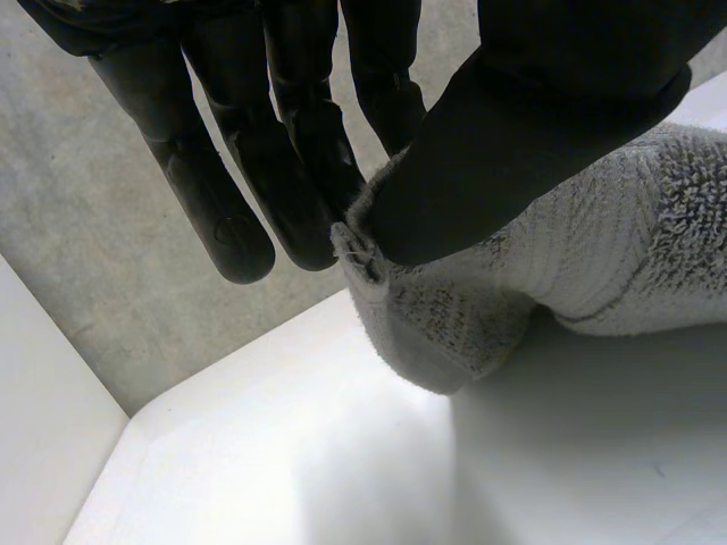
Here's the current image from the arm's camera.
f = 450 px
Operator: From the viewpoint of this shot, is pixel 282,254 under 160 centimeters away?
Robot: Yes.
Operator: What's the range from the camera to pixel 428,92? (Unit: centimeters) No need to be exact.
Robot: Roughly 67 centimeters.
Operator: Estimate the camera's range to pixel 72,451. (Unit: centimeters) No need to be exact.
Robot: Roughly 49 centimeters.
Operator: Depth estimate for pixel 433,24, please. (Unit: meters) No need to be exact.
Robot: Roughly 0.65 meters.
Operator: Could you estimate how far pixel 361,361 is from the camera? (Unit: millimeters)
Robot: Roughly 430 millimeters.
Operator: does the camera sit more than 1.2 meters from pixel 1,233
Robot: No.
